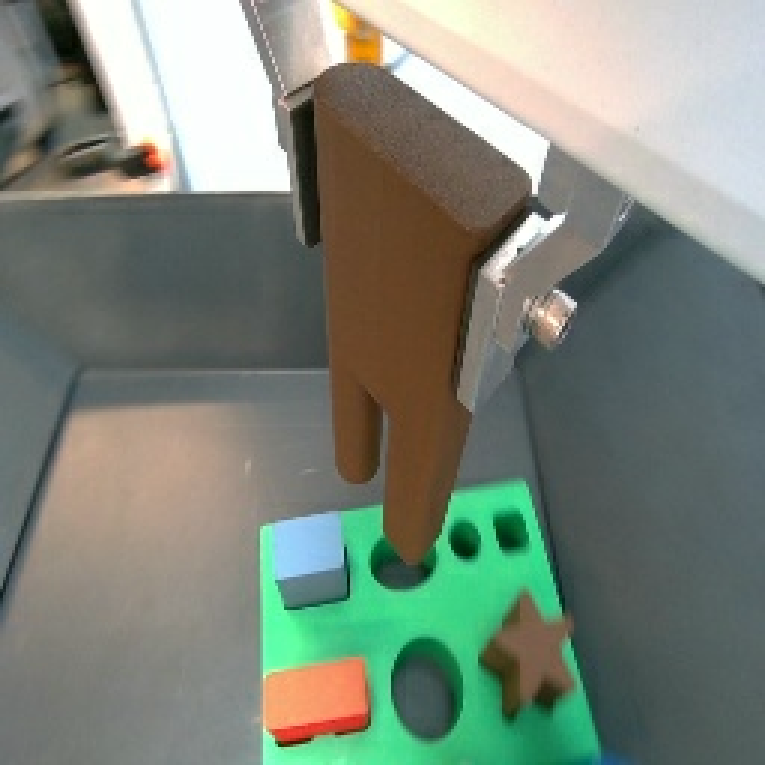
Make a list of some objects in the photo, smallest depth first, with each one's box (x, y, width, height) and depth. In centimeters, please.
red block: [263, 657, 108, 87]; 28.5 cm
brown star block: [481, 592, 93, 125]; 29.9 cm
blue block: [272, 511, 75, 99]; 32.7 cm
green shape sorting board: [260, 481, 341, 284]; 38.2 cm

